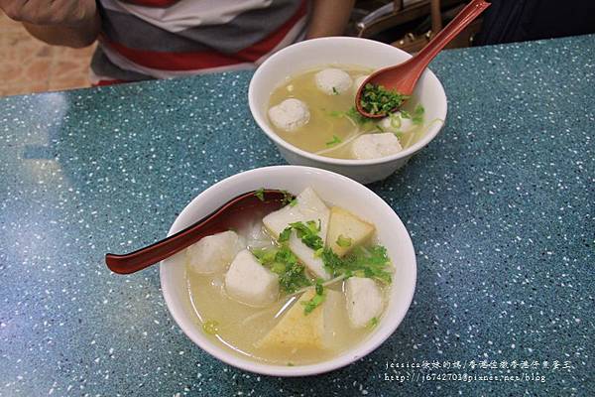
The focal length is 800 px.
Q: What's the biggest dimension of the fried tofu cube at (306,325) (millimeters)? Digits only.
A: 60
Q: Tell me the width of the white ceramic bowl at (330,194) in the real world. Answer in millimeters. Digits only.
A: 168
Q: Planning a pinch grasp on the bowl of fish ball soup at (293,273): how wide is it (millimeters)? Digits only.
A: 165
